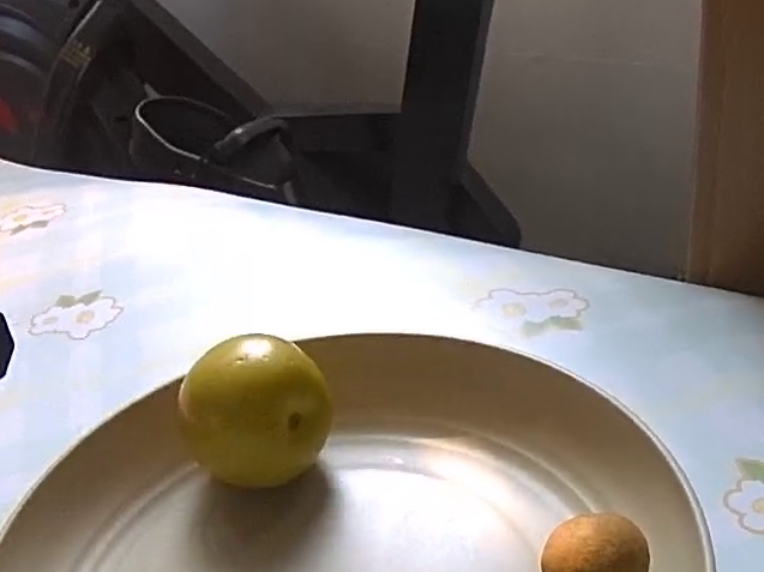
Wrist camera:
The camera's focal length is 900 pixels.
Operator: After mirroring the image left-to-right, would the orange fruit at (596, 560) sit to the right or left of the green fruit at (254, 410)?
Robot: Left
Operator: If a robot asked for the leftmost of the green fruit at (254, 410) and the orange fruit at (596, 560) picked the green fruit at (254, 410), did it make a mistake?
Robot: No
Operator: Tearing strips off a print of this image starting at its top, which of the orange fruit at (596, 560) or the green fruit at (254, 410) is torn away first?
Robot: The green fruit
